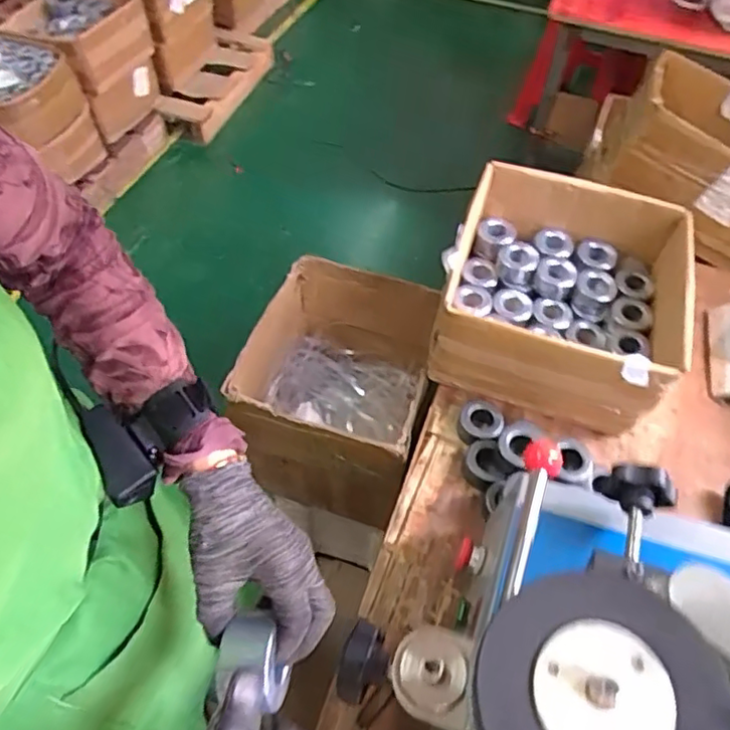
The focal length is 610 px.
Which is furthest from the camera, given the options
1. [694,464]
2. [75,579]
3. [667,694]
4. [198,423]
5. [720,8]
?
[720,8]

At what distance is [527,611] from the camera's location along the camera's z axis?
360mm

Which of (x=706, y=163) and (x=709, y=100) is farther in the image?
(x=709, y=100)

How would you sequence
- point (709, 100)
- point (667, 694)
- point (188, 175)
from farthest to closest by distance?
point (188, 175)
point (709, 100)
point (667, 694)

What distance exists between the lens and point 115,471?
41.6 cm

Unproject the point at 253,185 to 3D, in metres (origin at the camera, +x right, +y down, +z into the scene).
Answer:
(-0.413, -0.667, 2.275)

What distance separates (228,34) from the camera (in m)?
2.360

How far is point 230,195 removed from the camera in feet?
7.481

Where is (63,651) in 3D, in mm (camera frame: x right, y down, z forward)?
(-202, 192, 410)

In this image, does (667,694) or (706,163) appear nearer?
(667,694)

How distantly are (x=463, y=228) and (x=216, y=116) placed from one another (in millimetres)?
1634

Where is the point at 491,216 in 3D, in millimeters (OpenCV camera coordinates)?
(211, -249, 1026)

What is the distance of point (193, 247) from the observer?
2226 mm

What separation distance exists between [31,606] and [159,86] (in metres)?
2.165

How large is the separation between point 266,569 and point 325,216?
196.2 cm

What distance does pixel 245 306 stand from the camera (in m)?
2.075

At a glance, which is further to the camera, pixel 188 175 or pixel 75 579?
pixel 188 175

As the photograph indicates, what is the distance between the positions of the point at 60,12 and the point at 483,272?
1.684 m

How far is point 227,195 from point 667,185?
1.633m

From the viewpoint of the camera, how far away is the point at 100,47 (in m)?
1.940

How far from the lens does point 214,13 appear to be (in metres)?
2.319

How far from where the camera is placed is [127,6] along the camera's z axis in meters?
1.957

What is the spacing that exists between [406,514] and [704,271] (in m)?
0.721
